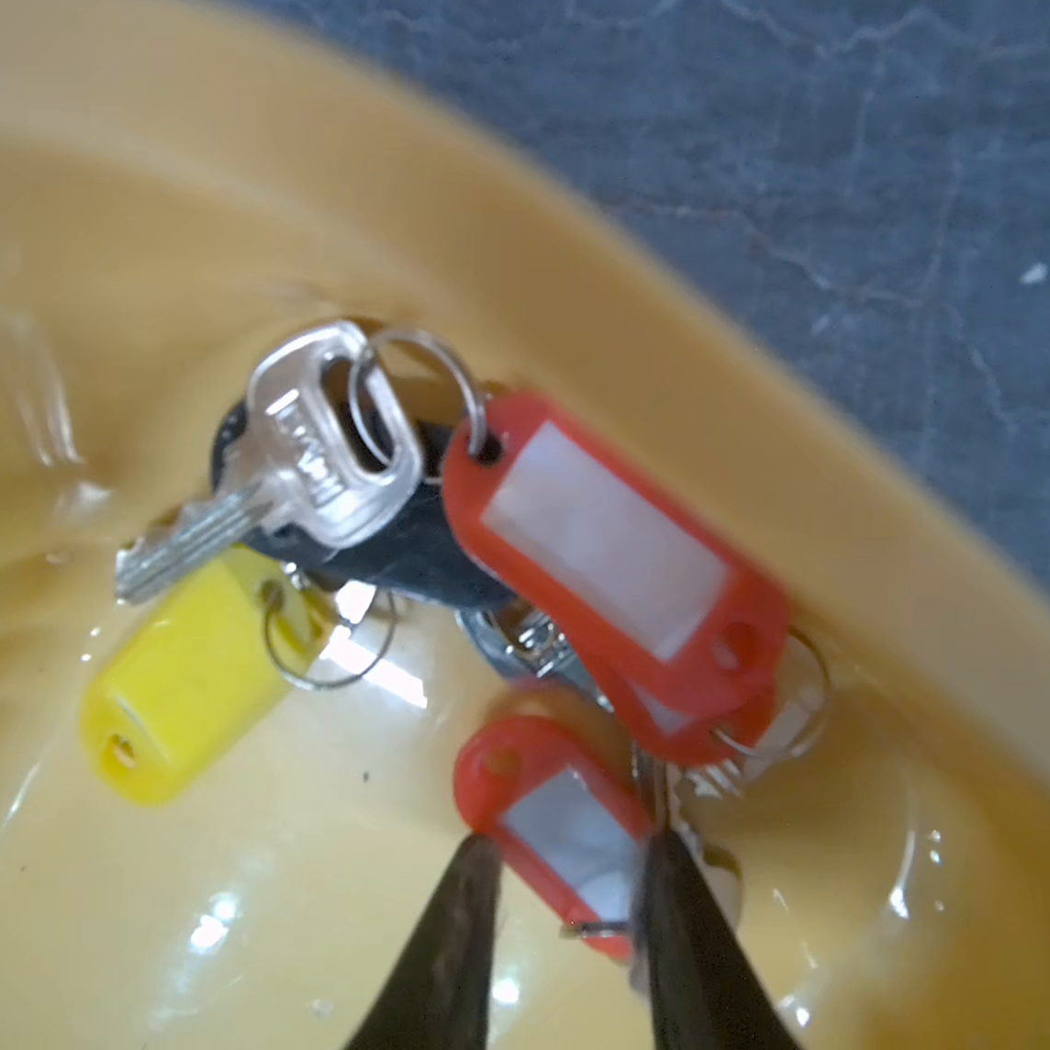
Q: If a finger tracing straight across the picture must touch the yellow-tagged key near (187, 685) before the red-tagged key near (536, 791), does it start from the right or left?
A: Left.
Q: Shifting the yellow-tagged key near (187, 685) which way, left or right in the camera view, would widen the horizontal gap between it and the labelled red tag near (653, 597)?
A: Left.
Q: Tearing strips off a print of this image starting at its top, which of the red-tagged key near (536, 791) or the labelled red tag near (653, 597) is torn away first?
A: The labelled red tag.
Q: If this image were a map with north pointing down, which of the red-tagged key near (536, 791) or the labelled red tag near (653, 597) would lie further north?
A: The red-tagged key.
